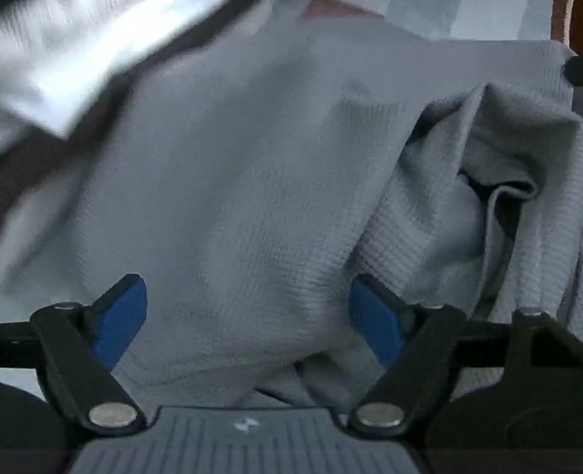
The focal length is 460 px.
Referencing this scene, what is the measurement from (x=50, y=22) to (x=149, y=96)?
0.079m

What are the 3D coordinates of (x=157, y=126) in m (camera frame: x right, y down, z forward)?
(-0.067, -0.055, 0.215)

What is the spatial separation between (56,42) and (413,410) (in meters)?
0.176

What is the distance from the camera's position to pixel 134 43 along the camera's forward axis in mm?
194

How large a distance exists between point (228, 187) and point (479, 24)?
38.7 centimetres

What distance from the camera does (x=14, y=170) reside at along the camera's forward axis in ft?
0.595

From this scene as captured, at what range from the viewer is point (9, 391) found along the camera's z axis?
6.0 centimetres

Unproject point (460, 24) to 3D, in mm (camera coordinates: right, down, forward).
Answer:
(188, -222, 424)

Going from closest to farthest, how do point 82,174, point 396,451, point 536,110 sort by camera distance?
1. point 396,451
2. point 536,110
3. point 82,174

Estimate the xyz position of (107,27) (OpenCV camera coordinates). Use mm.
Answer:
(-81, -92, 173)

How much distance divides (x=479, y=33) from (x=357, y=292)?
414 mm

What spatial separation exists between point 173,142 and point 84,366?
156mm

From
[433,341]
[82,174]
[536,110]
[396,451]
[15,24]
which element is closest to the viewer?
[396,451]

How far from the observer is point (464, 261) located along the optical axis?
180 mm

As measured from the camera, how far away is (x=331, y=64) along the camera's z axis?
216 mm

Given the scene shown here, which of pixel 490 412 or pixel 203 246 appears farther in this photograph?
pixel 203 246

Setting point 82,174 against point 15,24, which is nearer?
point 15,24

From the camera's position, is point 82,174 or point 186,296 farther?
point 82,174

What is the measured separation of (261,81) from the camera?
8.70 inches

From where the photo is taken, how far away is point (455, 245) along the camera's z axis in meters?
0.177

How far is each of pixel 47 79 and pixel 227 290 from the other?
0.114 metres

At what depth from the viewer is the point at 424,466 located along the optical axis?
2.13 inches

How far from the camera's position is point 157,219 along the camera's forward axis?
0.648 ft
